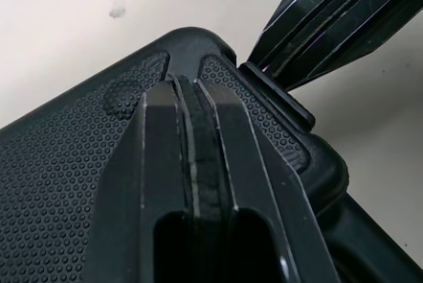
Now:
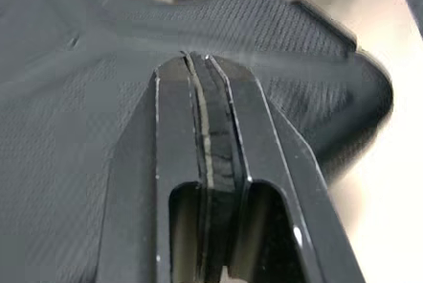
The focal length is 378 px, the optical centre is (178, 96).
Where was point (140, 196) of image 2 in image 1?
on the gripper
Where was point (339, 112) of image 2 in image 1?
moved
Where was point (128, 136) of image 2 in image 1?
on the gripper
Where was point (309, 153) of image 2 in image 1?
on the gripper
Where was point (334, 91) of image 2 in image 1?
moved
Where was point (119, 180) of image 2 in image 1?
on the gripper
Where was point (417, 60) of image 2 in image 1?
out of view
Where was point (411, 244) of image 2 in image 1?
out of view
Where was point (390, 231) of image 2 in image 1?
out of view
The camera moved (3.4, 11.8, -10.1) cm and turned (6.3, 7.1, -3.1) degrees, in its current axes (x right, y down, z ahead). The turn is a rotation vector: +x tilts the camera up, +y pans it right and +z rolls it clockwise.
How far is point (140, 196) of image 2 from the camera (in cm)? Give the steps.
Same point in image 1: it moves with the camera, so can't triangulate
Estimated depth ≈ 5.5 cm
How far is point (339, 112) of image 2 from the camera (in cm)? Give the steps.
Same point in image 1: it moved, so can't triangulate
Estimated depth ≈ 11.0 cm
